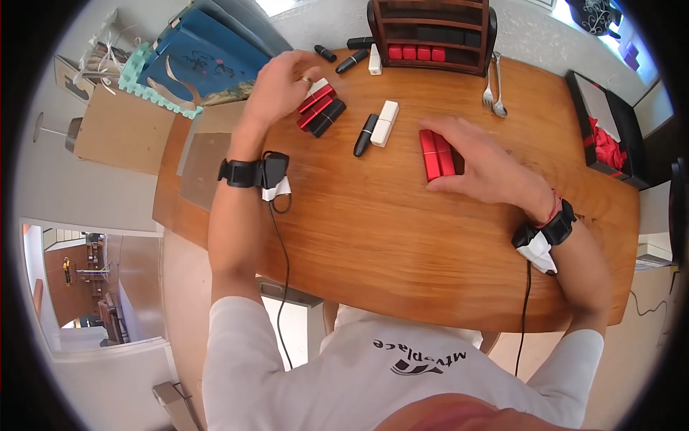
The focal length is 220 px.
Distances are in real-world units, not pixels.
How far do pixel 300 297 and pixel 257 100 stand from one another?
58.0cm

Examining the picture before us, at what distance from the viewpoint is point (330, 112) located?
1.137 feet

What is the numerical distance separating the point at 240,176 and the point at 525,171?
36.2 centimetres

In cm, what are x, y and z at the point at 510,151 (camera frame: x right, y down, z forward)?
(24.4, -9.8, 26.5)

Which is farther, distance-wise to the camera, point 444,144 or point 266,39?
point 266,39

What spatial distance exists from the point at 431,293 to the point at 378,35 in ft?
1.296

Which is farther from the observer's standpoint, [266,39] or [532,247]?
[266,39]

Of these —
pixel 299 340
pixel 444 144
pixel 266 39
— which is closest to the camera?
pixel 444 144

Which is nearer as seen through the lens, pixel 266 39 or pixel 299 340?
pixel 266 39

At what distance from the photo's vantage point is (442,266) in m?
0.286

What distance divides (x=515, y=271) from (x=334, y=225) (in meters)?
0.291

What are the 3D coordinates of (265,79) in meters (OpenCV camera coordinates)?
(-0.114, -0.178, 0.234)

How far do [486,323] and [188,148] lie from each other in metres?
0.772

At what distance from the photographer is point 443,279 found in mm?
282

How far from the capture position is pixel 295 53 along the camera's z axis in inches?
9.77

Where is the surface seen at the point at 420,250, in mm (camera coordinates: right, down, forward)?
(97, 51, 299)

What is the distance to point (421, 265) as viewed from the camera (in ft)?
0.967

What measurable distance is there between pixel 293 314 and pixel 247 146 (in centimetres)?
48.6

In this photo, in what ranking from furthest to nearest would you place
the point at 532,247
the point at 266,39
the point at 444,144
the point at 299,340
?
1. the point at 299,340
2. the point at 266,39
3. the point at 444,144
4. the point at 532,247

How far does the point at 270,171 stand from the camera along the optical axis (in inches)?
10.92

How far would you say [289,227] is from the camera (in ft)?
1.209

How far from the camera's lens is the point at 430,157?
28.8cm

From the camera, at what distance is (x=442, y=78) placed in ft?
1.014
